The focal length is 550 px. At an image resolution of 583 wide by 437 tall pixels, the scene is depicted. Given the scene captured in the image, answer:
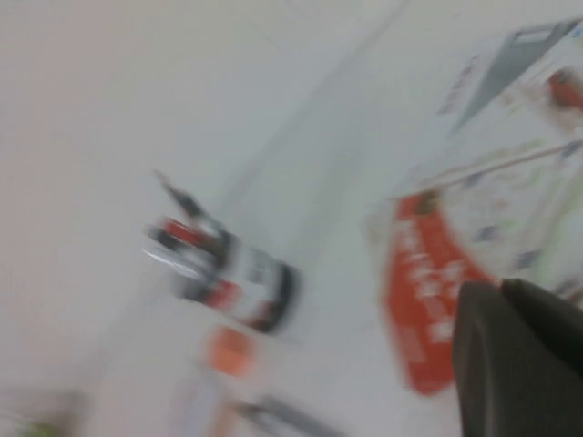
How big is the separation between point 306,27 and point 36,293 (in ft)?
2.150

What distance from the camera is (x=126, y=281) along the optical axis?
1004mm

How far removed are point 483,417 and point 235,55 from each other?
72.3 centimetres

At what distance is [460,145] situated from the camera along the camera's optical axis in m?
0.436

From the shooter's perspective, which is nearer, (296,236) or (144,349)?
(296,236)

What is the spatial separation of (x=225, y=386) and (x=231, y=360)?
4.1cm

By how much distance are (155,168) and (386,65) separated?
15.08 inches

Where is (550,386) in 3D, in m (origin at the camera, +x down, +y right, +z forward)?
(0.022, 0.036, 0.075)

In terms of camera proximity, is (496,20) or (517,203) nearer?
(517,203)

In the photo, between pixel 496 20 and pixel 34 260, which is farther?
pixel 34 260

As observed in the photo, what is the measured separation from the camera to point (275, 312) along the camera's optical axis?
23.02 inches

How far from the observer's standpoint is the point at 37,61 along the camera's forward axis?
0.744 metres

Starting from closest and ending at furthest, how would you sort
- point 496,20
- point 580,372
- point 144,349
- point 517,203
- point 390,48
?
point 580,372
point 517,203
point 496,20
point 390,48
point 144,349

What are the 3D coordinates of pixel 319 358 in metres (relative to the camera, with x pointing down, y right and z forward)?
(0.123, 0.032, 0.504)

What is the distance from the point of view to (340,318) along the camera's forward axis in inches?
19.94

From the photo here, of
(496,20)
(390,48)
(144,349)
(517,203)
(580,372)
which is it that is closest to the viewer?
(580,372)

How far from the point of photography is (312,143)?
2.587 feet

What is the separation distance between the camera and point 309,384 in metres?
0.498

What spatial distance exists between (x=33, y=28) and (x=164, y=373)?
51.3 centimetres

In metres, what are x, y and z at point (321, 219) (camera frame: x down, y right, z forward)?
(-0.006, 0.043, 0.638)

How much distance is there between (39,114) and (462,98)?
0.582 meters

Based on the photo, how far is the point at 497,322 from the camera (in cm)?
9.5

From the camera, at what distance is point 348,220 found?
58.2 centimetres
